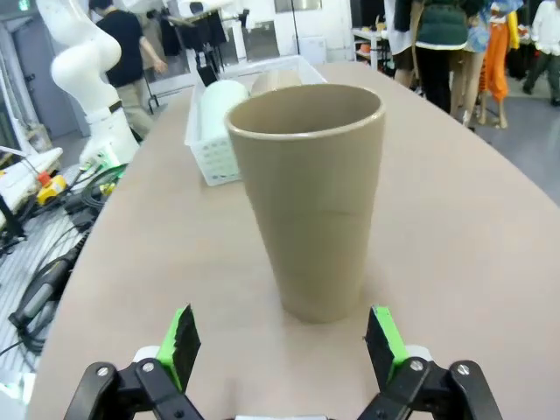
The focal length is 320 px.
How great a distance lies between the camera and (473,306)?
8.66 inches

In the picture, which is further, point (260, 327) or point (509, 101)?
point (509, 101)

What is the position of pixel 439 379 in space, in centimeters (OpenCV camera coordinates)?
(5.1, 5.1, 8.5)

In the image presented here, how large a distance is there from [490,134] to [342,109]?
2695 mm

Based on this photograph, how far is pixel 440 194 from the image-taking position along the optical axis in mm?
335

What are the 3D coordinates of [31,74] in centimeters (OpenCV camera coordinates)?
(-356.3, -208.9, 314.2)

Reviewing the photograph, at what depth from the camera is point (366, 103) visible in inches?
6.81

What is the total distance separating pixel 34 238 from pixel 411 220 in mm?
854

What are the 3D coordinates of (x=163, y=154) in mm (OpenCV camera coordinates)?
(-209, -119, 528)

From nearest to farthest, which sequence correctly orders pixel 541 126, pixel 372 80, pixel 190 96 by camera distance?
pixel 372 80
pixel 190 96
pixel 541 126

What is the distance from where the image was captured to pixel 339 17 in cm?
338.1

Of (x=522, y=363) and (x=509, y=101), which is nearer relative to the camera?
(x=522, y=363)

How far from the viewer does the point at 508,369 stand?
0.17 m

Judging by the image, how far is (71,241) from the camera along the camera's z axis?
24.27 inches

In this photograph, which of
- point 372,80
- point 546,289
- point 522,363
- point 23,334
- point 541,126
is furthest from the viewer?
point 541,126

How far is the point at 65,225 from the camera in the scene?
2.197ft

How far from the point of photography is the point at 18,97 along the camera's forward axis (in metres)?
2.34

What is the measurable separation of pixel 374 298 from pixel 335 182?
0.451 ft

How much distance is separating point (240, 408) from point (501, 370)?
189mm

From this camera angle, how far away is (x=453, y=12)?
1318 millimetres

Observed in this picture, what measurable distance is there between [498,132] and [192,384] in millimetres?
2894

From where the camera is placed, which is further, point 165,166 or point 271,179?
point 165,166

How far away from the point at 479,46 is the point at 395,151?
1.92 metres
